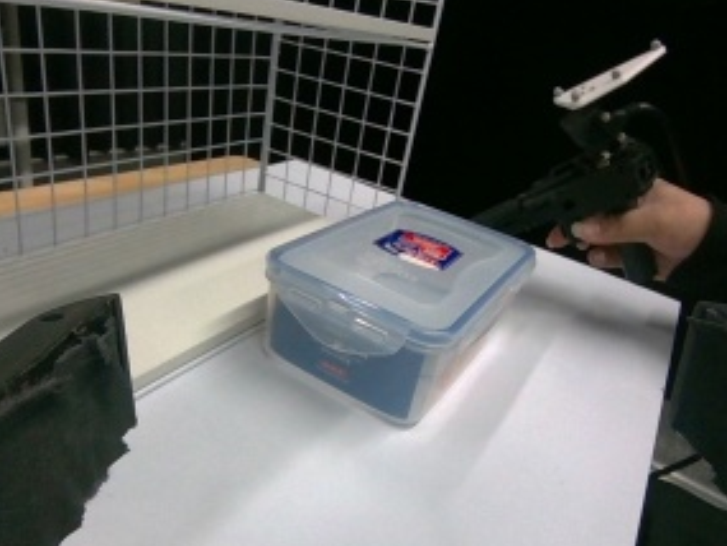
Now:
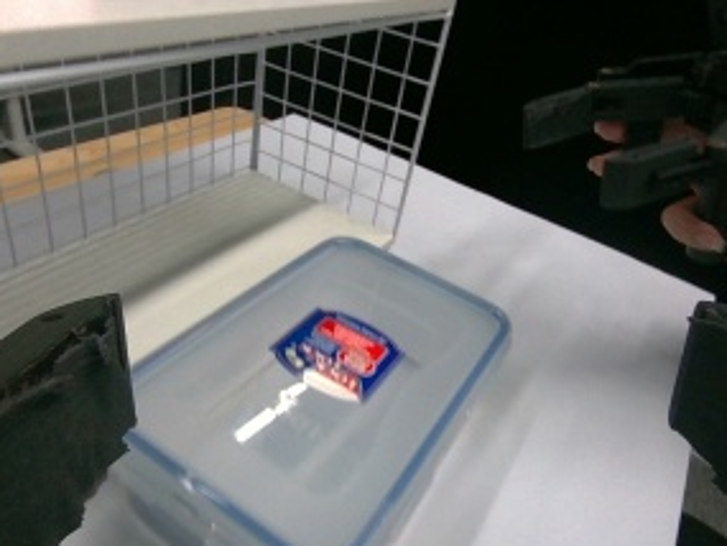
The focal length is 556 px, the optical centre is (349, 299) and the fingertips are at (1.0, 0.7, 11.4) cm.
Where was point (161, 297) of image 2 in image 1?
[185, 271]
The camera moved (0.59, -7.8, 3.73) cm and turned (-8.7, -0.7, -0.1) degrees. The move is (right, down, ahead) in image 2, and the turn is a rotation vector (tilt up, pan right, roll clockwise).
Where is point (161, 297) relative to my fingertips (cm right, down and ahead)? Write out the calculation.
In image 1: (185, 271)
Lens distortion: small
Without the rotation = (185, 271) rotated by (8.7, 0.7, 0.1) degrees = (189, 185)
Parallax in y = 185 - 297 = -112 px
Pixels from centre = 185 - 299 = -114 px
Depth = (focal length * move down - pixels from centre * move ahead) / parallax = (556 * (-7.8) - (-114) * 3.73) / (-112) = (-4336.8 - (-425.22)) / (-112) = -3911.58 / (-112) = 34.9 cm
Right of the camera = (x - centre x) * depth / focal length = (161 - 349) * 34.9 / 556 = -11.8 cm
Down from the camera = (y - centre y) * depth / focal length = (297 - 299) * 34.9 / 556 = -0.1 cm
From the fingertips = (right, down, depth) - fingertips = (-11.8, -0.1, 34.9) - (1.0, 0.7, 11.4) = (-12.8, -0.8, 23.5) cm
If I closed now, would that point be between the fingertips? no
